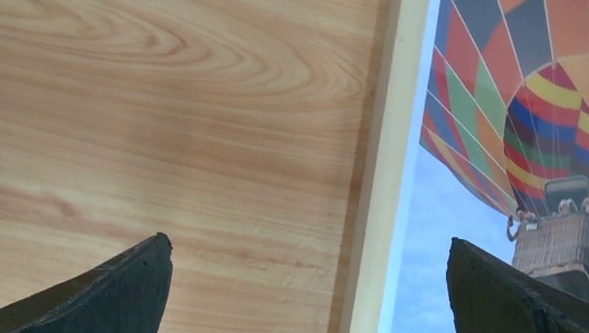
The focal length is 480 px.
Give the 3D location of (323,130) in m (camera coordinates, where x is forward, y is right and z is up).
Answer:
(0.330, 0.020, 0.024)

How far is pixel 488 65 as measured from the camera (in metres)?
0.349

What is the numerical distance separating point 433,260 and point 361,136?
101mm

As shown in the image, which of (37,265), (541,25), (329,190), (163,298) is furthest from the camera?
(541,25)

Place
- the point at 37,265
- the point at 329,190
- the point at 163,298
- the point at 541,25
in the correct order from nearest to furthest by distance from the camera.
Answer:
1. the point at 163,298
2. the point at 37,265
3. the point at 329,190
4. the point at 541,25

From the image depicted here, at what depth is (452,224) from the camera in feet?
1.112

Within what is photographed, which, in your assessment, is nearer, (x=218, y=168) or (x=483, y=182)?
(x=218, y=168)

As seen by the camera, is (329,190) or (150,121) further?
(329,190)

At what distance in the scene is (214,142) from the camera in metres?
0.313

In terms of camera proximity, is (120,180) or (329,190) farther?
(329,190)

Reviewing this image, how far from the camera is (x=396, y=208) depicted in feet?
1.063

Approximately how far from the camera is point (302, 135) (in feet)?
1.072

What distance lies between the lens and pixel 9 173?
11.23 inches

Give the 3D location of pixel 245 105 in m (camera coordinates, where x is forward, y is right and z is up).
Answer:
(0.318, -0.032, 0.039)

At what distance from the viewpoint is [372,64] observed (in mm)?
340

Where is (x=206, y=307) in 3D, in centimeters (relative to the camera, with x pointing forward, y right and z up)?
(30.9, -5.7, -9.1)

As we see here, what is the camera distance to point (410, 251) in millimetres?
331

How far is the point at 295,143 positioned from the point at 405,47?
9.8cm

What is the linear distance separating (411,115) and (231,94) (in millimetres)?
120

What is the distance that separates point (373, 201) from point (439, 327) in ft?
0.348

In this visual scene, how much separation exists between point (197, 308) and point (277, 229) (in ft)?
0.238

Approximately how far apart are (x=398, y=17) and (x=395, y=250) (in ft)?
0.520

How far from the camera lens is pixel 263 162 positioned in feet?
1.050
